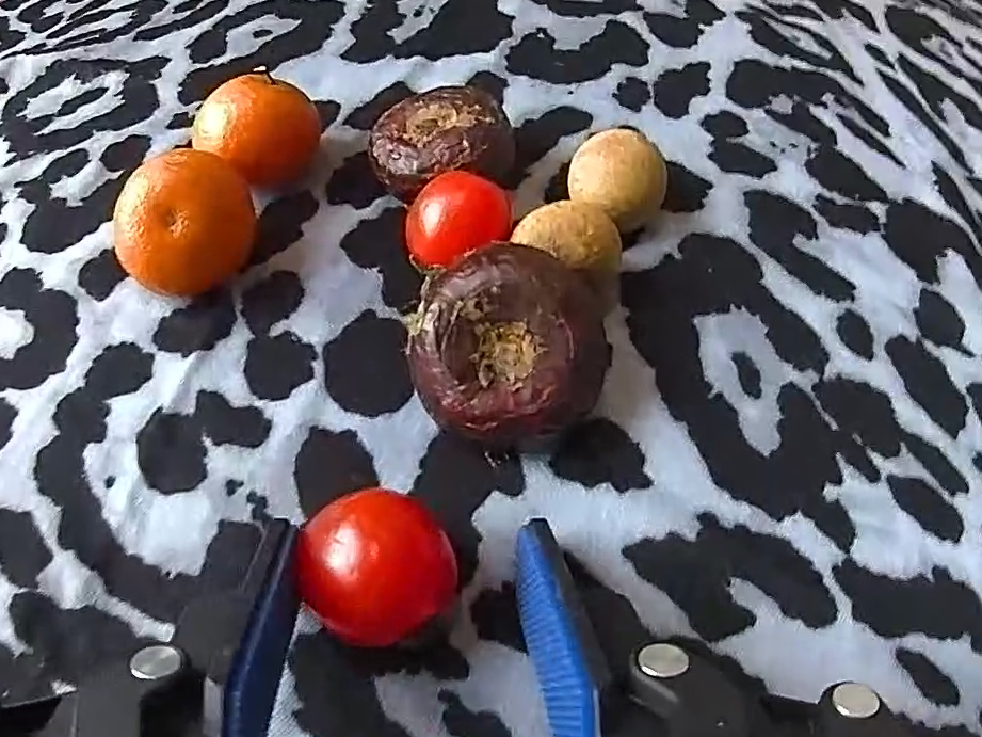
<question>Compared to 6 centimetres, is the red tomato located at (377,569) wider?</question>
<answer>No</answer>
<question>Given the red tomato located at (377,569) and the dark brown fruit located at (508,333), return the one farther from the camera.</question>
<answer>The dark brown fruit</answer>
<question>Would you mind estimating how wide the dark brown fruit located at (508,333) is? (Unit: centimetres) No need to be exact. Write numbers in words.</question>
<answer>Four centimetres</answer>
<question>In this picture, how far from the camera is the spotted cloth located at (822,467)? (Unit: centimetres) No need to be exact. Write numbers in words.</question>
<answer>Twelve centimetres</answer>
